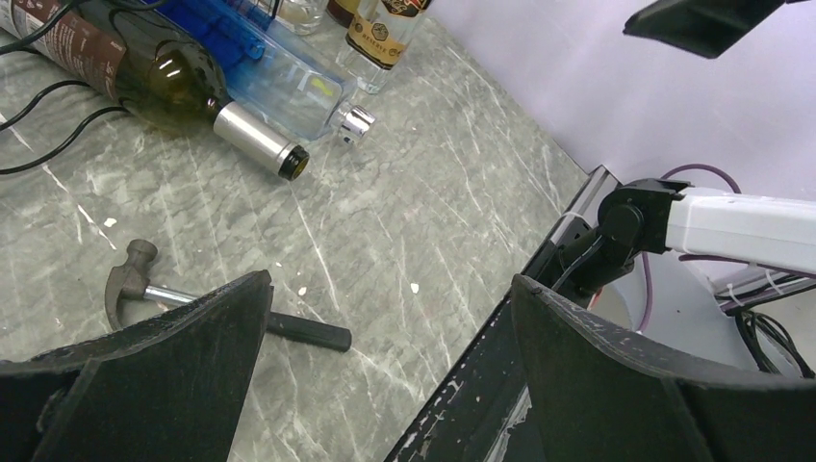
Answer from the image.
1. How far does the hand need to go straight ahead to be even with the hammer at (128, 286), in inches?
2.2 inches
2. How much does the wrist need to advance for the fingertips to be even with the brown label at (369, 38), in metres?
0.369 metres
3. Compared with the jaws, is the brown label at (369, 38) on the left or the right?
left
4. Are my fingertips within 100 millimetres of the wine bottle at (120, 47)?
no
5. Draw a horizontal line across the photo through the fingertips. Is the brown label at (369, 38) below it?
no
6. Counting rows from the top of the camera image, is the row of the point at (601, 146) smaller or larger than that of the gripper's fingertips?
smaller
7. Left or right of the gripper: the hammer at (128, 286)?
left
